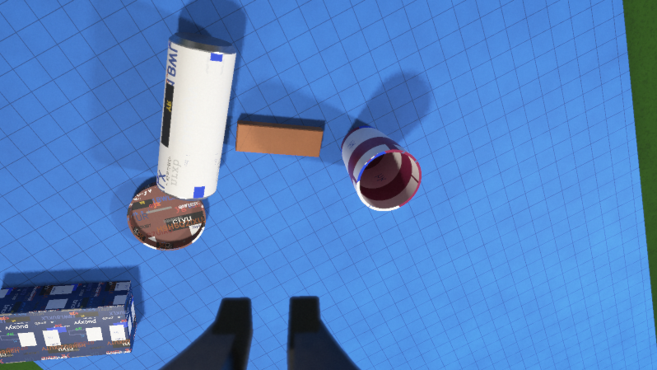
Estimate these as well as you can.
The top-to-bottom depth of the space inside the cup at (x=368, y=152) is 7.9 centimeters.
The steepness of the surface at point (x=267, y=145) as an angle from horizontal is 0 deg.
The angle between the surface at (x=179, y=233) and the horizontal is 0 deg.
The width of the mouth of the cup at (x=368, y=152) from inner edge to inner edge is 5.3 centimeters.
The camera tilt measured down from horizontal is 61 deg.
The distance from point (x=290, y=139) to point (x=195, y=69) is 11.6 centimeters.
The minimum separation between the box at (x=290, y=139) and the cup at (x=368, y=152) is 2.2 centimeters.
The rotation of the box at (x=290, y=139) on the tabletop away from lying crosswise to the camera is 10 deg.
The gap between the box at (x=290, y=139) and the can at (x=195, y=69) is 1.4 centimeters.
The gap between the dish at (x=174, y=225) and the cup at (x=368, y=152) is 14.4 centimeters.
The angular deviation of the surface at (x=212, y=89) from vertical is 67 deg.
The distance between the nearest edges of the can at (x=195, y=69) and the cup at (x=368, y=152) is 11.3 centimeters.
